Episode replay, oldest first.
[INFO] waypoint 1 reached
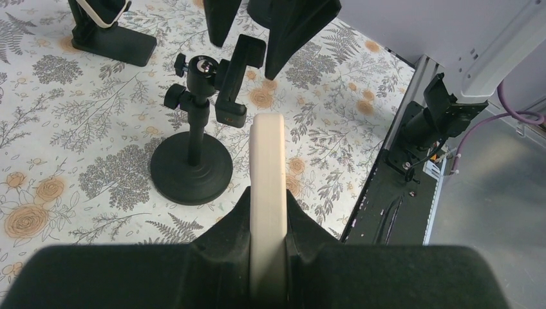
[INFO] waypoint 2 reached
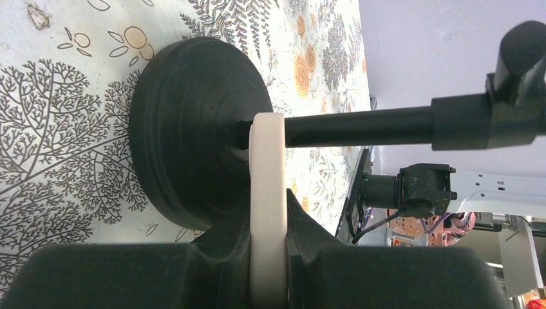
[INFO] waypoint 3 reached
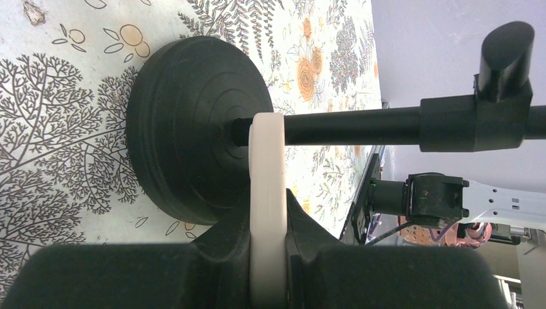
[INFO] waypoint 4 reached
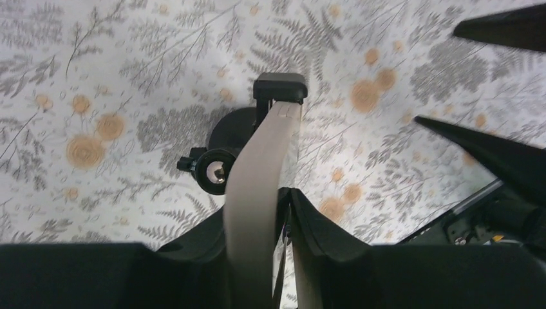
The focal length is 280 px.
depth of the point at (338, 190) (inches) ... 16
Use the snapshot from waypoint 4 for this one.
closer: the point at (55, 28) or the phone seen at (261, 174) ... phone seen at (261, 174)
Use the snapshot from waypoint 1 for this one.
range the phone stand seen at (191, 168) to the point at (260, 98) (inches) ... 8
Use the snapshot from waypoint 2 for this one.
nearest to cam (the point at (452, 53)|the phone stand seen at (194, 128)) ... phone stand seen at (194, 128)
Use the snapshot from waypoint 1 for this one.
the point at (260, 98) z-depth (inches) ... 20
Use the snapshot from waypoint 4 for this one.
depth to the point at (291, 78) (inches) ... 5
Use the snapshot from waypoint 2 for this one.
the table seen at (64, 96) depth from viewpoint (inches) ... 4
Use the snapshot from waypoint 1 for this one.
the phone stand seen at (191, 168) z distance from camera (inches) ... 15
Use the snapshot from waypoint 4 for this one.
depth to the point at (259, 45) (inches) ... 14
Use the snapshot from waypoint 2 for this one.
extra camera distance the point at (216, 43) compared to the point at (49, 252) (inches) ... 5
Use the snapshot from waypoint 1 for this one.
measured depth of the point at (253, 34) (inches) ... 23
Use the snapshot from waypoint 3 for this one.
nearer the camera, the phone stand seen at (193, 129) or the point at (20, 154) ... point at (20, 154)
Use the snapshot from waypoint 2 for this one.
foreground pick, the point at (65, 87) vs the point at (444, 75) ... point at (65, 87)
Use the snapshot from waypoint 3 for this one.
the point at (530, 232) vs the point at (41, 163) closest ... point at (41, 163)
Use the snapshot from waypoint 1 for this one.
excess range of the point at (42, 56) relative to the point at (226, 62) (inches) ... 7
